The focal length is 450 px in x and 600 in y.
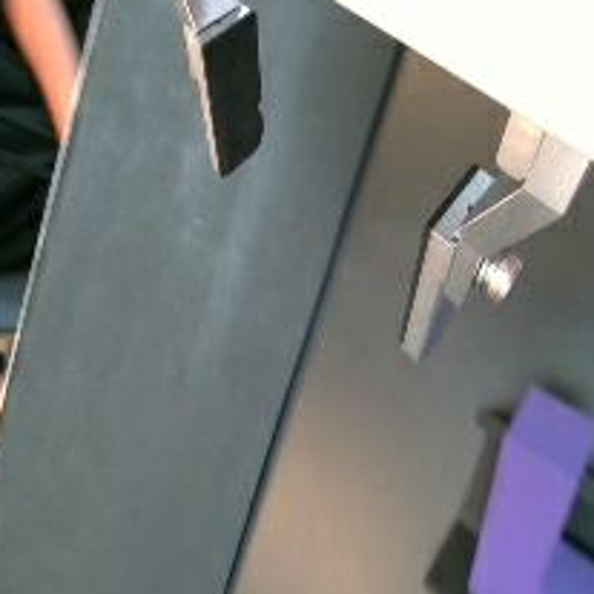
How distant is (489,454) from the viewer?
0.273 meters

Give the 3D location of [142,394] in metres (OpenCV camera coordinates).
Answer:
(-0.124, 0.059, 0.354)

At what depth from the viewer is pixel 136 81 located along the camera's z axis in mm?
332

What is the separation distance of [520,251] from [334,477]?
17.7 cm

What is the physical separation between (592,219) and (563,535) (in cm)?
13.8

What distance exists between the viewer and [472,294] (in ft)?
0.975

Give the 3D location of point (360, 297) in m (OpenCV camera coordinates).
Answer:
(0.048, 0.000, 0.344)

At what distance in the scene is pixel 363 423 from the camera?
33.0 centimetres

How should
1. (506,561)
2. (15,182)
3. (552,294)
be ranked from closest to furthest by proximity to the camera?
(506,561) < (552,294) < (15,182)

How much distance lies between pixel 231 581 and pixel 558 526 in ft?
0.925

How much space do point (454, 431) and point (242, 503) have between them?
0.180 meters

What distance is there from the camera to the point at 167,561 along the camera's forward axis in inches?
14.52

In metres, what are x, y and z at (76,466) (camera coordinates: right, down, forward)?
(-0.179, 0.103, 0.355)

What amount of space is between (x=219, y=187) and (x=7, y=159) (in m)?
0.471

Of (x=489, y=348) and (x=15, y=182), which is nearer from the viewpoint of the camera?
(x=489, y=348)

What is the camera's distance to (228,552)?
1.222ft

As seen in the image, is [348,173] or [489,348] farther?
[348,173]

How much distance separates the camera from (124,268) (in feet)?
1.129

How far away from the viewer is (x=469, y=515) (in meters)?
0.274

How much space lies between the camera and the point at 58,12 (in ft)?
2.222

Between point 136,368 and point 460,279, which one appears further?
point 136,368

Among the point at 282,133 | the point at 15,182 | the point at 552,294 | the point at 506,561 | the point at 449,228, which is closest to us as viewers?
the point at 449,228

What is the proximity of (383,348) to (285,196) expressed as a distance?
11.4 centimetres
